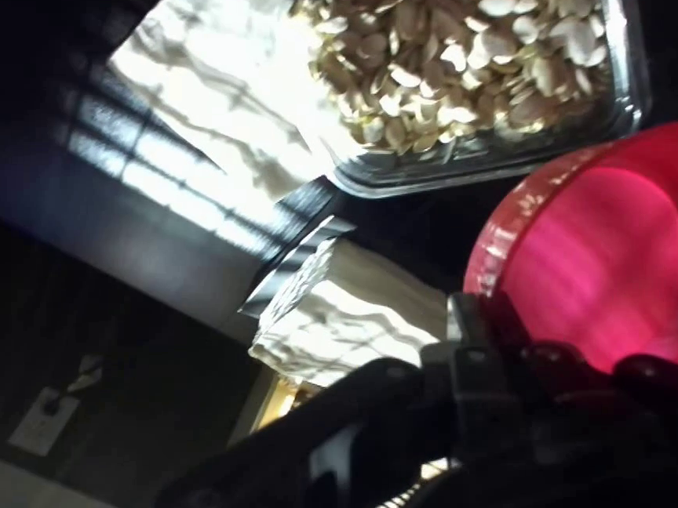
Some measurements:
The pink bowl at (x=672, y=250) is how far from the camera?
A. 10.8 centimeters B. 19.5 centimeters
B
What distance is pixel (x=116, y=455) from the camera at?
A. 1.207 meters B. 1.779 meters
A
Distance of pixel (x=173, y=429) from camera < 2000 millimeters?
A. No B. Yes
B
